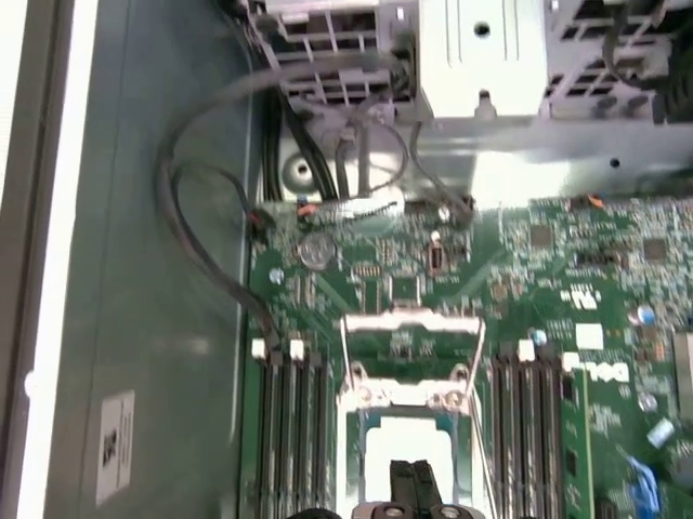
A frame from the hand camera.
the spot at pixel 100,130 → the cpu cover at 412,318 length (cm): 17
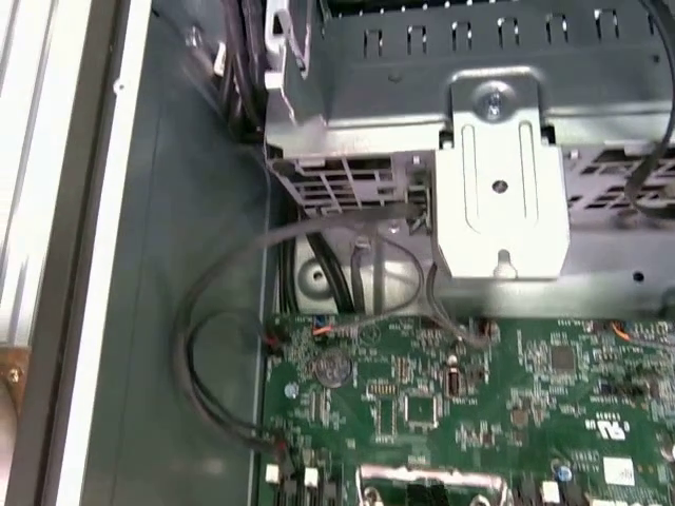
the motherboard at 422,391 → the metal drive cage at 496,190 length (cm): 11
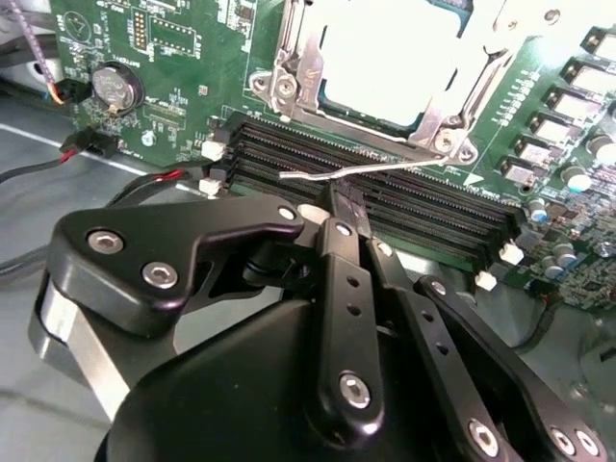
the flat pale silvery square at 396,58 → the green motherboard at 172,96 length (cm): 10
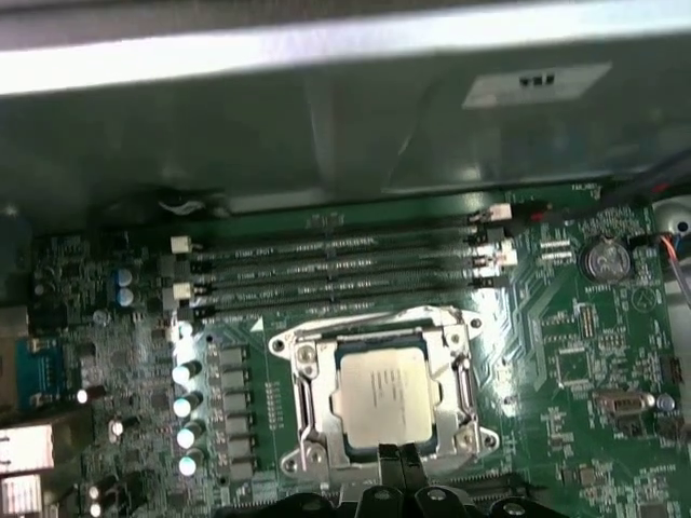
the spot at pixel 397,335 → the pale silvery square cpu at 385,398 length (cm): 3
